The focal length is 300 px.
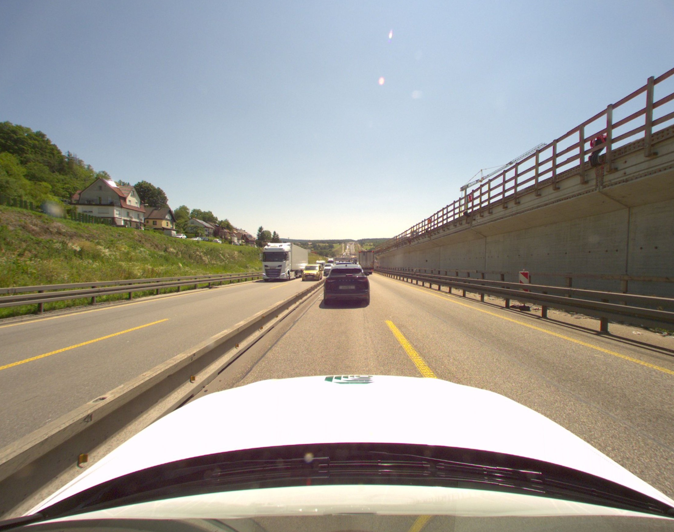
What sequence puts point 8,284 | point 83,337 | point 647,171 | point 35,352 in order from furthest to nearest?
point 8,284 > point 647,171 > point 83,337 > point 35,352

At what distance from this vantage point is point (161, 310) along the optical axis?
10.7m

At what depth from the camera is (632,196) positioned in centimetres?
894

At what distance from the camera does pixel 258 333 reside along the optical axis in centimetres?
626

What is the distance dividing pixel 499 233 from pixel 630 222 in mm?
8444

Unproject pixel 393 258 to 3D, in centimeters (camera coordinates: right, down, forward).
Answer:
(1196, -164, 6184)

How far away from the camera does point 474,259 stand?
70.2 feet

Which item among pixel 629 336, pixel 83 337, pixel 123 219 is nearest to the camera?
pixel 629 336

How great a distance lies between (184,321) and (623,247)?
46.6ft

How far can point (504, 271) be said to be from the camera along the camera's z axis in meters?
14.3

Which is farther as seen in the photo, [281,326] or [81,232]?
[81,232]

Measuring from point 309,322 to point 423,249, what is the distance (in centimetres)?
3053

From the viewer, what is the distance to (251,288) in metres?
21.0

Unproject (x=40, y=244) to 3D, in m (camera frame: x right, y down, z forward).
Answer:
(-18.31, -1.28, 18.83)

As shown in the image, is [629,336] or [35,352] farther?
[629,336]

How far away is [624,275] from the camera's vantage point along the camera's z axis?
9671 millimetres

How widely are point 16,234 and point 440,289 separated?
25795 millimetres

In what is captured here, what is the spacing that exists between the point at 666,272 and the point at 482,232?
11.1m

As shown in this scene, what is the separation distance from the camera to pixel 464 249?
23.3 metres

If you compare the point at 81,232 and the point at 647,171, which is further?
the point at 81,232

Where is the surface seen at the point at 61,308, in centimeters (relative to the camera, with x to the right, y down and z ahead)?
(-997, 150, 1105)

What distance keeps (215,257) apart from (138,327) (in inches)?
1949

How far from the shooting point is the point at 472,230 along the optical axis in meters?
19.9
